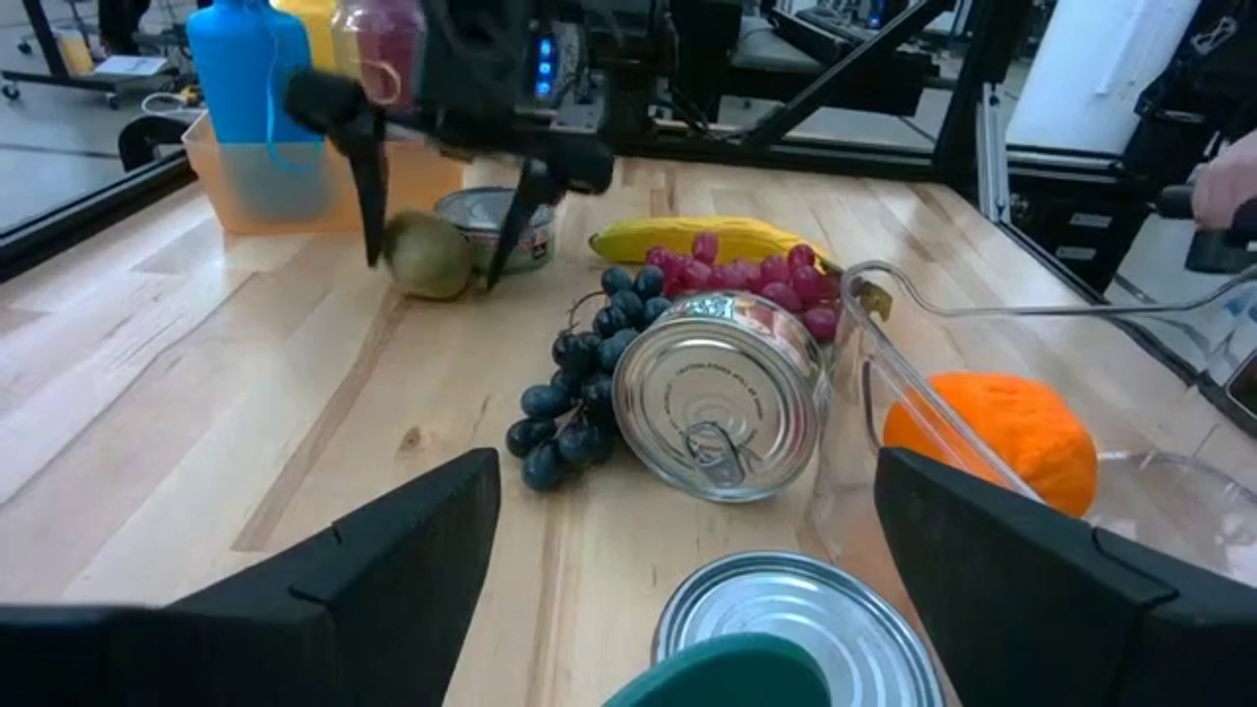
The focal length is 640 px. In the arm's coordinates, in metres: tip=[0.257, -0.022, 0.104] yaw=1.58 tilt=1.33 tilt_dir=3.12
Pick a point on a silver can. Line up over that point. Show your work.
Silver can: pixel (717, 393)
Where the gripper would land: below the picture
Error right in the picture ≈ 0.028 m
Error up in the picture ≈ 0.119 m
Picture right, in the arm's axes = (cos(yaw), sin(yaw)) = (cos(1.58), sin(1.58)) = (-0.009, 1.000)
Picture up, in the arm's axes = (-sin(yaw), cos(yaw)) = (-1.000, -0.009)
Move = error right × picture right + error up × picture up = 0.028 × (-0.009, 1.000) + 0.119 × (-1.000, -0.009) = (-0.119, 0.027) m
Goal = tip + move = (0.257, -0.022) + (-0.119, 0.027) = (0.138, 0.005) m
Length of the move = √((-0.119)² + 0.027²) = 0.122 m
Already lined up (within 0.02 m)? 0.122 ≥ 0.02, so no
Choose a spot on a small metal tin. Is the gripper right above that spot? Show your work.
Small metal tin: pixel (488, 213)
Where the gripper would land: below the picture
Error right in the picture ≈ -0.104 m
Error up in the picture ≈ 0.341 m
Picture right, in the arm's axes = (cos(yaw), sin(yaw)) = (cos(1.58), sin(1.58)) = (-0.009, 1.000)
Picture up, in the arm's axes = (-sin(yaw), cos(yaw)) = (-1.000, -0.009)
Move = error right × picture right + error up × picture up = -0.104 × (-0.009, 1.000) + 0.341 × (-1.000, -0.009) = (-0.340, -0.107) m
Goal = tip + move = (0.257, -0.022) + (-0.340, -0.107) = (-0.083, -0.129) m
Length of the move = √((-0.340)² + (-0.107)²) = 0.356 m
Lined up (within 0.02 m)? 0.356 ≥ 0.02, so no
